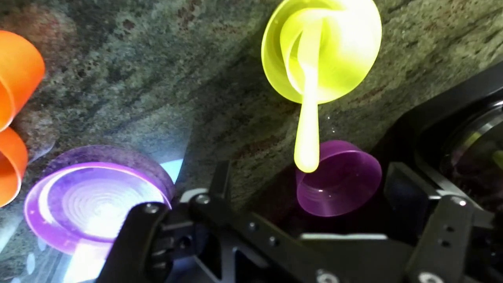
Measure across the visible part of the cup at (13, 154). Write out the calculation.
True span ≈ 7.5 cm
Edges: (13, 131), (13, 198)
Span in pixels = 198 - 131 = 67 px
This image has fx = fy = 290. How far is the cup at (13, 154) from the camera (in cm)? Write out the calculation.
Distance from the camera = focal length * true span / span in pixels = 290 * 7.5 / 67 = 32.5 cm
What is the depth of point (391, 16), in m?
0.322
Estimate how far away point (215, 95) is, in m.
0.345
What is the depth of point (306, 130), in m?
0.232
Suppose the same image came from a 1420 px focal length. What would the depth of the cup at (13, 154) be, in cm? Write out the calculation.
Distance from the camera = focal length * true span / span in pixels = 1420 * 7.5 / 67 = 159.0 cm
